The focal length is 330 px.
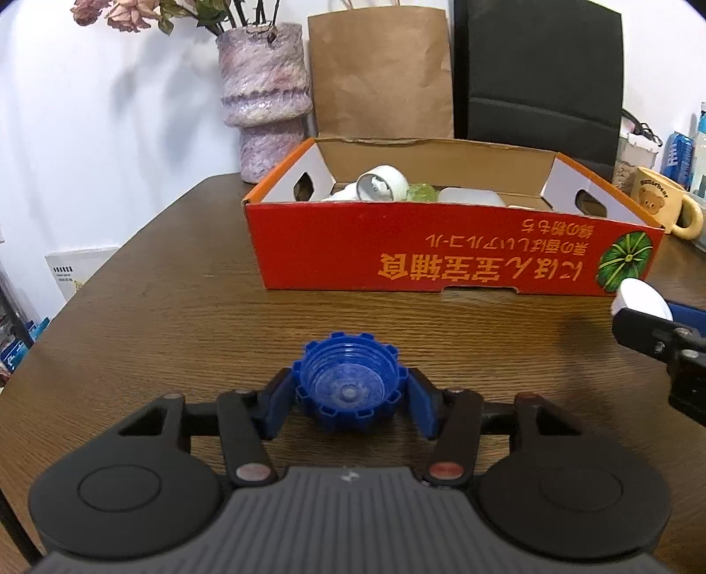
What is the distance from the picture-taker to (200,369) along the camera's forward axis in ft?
0.606

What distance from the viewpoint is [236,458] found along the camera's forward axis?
0.064 m

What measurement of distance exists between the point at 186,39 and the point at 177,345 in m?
0.563

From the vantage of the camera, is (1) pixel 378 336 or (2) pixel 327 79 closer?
(1) pixel 378 336

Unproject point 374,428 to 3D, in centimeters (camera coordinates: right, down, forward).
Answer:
(1.1, 6.4, 14.9)

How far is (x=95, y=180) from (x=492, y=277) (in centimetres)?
84.2

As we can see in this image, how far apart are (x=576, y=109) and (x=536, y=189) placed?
0.472 feet

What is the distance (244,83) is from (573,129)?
45.9 cm

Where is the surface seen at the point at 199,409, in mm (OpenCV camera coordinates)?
(-49, 36, 93)

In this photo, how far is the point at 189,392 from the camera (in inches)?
6.71

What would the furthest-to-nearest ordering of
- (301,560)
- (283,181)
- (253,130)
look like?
(253,130)
(283,181)
(301,560)

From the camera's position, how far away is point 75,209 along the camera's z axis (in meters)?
0.629

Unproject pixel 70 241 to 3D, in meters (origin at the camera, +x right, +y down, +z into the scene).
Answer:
(-0.821, -0.157, 0.693)

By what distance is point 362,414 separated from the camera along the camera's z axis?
13.4cm

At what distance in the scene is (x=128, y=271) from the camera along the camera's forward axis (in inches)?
11.28

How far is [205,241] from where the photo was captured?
32.4 cm

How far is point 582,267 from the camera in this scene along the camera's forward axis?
202 mm

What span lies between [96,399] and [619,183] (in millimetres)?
694

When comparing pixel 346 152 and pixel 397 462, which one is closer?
pixel 397 462

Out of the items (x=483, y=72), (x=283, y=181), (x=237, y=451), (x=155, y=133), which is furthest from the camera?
(x=155, y=133)

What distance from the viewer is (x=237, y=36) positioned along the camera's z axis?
0.311m

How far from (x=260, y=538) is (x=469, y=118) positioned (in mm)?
459
